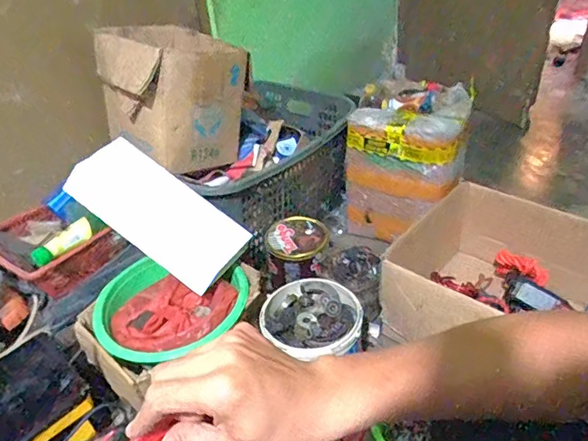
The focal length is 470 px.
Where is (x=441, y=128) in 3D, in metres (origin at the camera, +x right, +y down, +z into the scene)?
(0.331, -0.207, 1.049)

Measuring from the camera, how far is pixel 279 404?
29.1 cm

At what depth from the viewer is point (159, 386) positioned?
28.8 cm

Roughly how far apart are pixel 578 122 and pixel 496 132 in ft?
1.375

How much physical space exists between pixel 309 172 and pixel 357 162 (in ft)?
0.446

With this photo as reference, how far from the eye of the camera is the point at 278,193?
1.075 meters

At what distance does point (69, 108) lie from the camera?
102.9 cm

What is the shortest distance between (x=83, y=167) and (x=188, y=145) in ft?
0.681

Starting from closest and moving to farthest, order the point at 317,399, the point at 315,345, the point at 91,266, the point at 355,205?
1. the point at 317,399
2. the point at 315,345
3. the point at 91,266
4. the point at 355,205

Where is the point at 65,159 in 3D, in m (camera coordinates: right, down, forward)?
(-0.522, -0.139, 1.068)

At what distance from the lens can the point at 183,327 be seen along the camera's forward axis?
2.694 feet

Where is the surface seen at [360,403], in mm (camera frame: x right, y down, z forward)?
(44, 123, 314)

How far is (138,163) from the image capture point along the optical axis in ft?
3.032

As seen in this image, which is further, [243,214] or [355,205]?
[355,205]

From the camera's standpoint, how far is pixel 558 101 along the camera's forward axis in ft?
5.935

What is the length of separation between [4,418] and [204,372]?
561 millimetres

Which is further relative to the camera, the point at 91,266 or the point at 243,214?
the point at 243,214

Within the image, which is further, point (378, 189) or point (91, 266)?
point (378, 189)

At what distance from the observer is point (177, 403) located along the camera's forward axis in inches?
10.87

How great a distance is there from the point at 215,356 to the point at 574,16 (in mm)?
2791

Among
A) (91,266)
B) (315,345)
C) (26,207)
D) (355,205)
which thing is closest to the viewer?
(315,345)

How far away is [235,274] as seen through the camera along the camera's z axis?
0.909m

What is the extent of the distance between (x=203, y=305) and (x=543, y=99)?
1536mm
